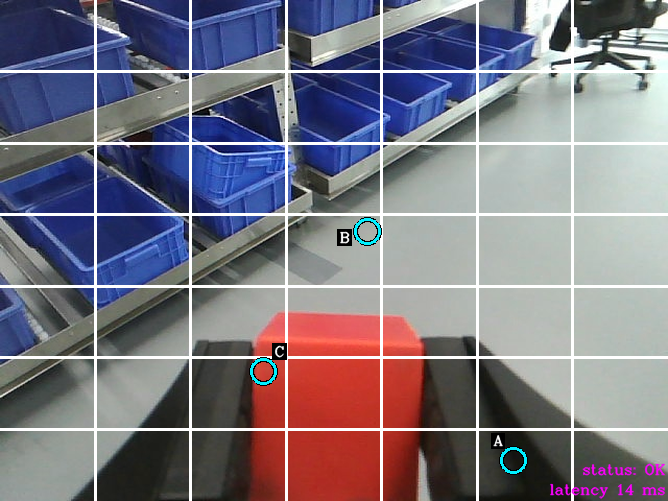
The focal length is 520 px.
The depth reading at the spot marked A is 77 mm.
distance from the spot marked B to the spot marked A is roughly 1771 mm
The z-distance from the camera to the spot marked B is 1845 mm.
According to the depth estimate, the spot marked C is 98 mm from the camera.
